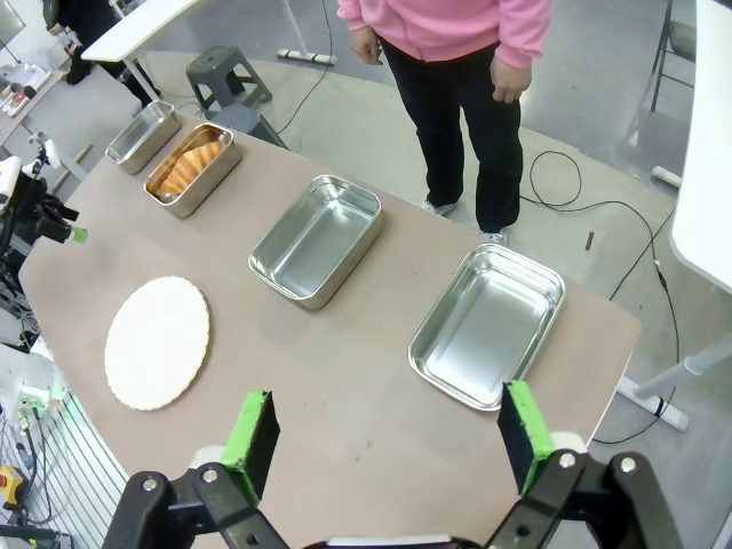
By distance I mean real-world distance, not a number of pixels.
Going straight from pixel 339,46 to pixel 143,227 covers 2.16 m.
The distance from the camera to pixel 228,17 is 3.05 m.
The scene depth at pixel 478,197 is 1.37 m.
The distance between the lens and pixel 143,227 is 0.74 m.
